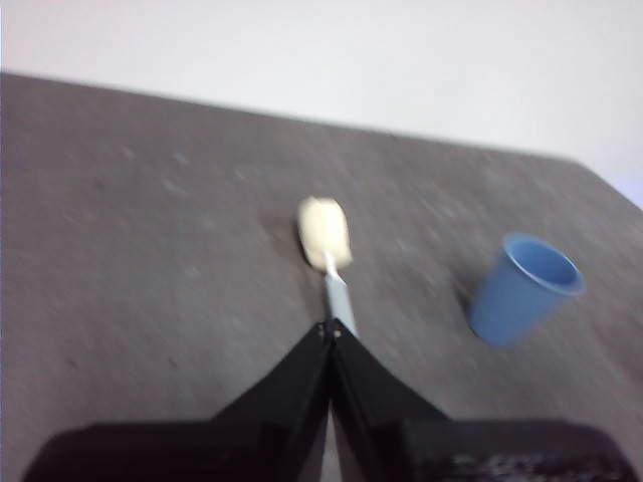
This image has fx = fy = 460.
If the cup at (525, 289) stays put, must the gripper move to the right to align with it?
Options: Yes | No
Yes
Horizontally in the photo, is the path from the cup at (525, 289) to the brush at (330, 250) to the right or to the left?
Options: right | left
left
